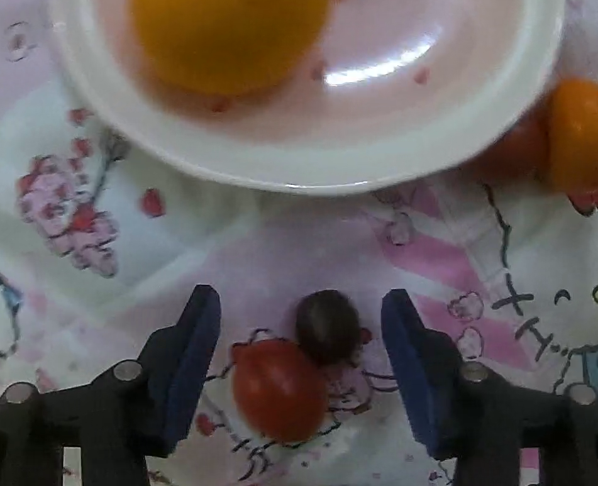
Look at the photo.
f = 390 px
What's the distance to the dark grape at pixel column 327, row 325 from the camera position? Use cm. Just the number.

12.8

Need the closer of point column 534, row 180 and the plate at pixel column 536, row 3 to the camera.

plate at pixel column 536, row 3

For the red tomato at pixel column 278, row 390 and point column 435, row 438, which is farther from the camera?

red tomato at pixel column 278, row 390

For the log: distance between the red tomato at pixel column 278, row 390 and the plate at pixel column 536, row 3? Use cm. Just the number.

16.5

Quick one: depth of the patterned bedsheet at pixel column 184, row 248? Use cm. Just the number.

13.2

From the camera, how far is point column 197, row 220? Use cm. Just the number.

13.1

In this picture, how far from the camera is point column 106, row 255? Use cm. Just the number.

12.7

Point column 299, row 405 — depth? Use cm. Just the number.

11.8

